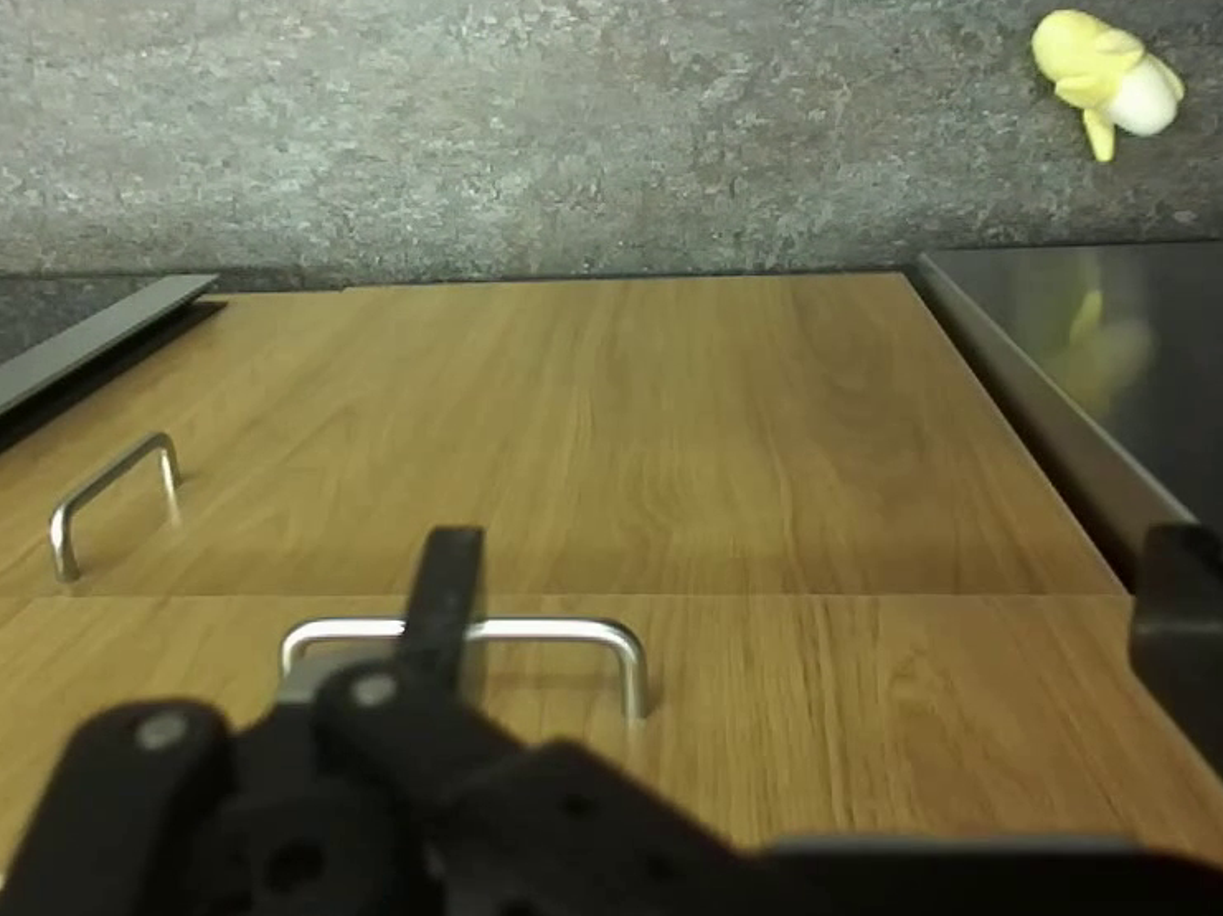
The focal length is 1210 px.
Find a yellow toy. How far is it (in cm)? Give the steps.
Position in the image: (1114, 80)
Edges: (1068, 10), (1148, 135)
Span in the image = sqrt((1148 - 1068)^2 + (135 - 10)^2) = 148 px
True span: about 11.4 cm
Depth = focal length * true span / span in the image = 1210 * 11.4 / 148 = 93.2 cm
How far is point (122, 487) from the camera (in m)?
0.578
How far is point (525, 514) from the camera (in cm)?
53.0
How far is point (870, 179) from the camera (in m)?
1.001
